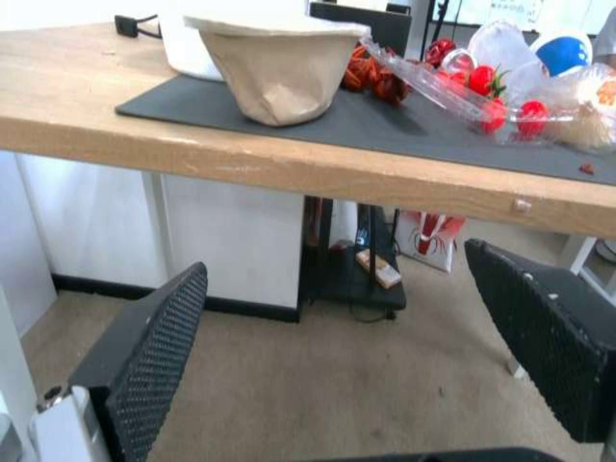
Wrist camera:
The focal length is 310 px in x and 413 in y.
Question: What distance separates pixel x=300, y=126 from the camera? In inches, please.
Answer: approximately 11.1 inches

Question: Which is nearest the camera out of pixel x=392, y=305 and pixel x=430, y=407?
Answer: pixel x=430, y=407

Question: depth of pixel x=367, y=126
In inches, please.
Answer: approximately 11.9 inches

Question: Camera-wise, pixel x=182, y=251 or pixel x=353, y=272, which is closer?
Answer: pixel x=182, y=251

